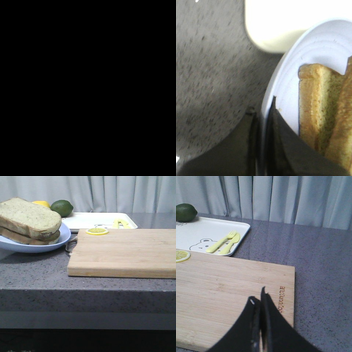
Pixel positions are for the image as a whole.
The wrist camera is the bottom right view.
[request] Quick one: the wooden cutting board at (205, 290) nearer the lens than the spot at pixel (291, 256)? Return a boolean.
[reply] True
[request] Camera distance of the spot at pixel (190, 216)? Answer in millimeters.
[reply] 647 millimeters
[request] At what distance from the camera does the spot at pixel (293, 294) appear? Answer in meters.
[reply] 0.351 meters
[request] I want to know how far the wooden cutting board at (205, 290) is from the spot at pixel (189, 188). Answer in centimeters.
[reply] 58.5 centimeters
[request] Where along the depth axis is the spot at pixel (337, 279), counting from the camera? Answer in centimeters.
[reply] 43.8 centimeters
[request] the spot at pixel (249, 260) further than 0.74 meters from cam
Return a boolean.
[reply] False
